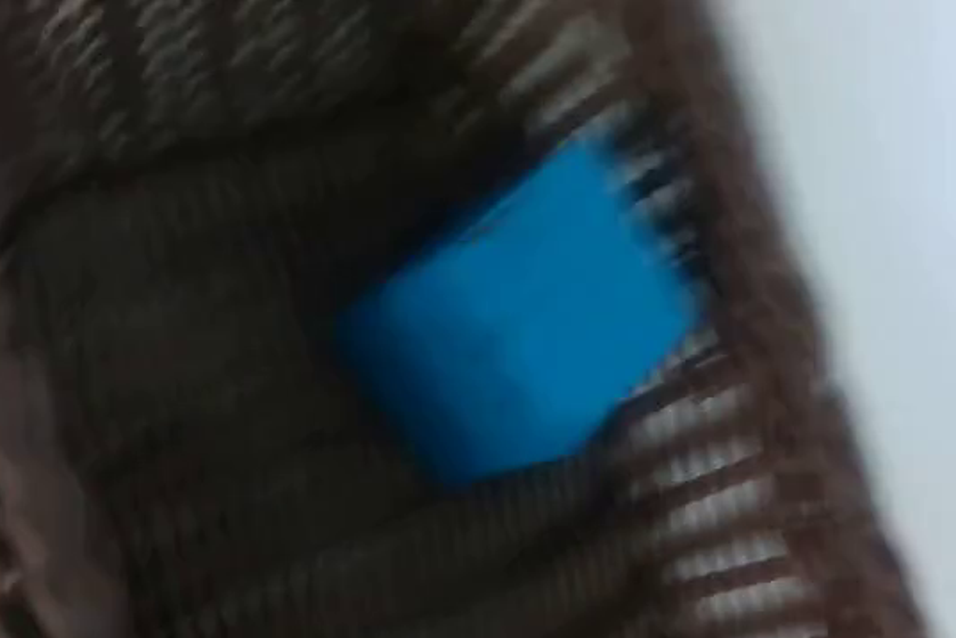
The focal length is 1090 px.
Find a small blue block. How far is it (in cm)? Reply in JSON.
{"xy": [506, 341], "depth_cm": 22.3}
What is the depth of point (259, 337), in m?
0.262
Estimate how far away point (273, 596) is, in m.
0.255
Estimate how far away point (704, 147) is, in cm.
25.5
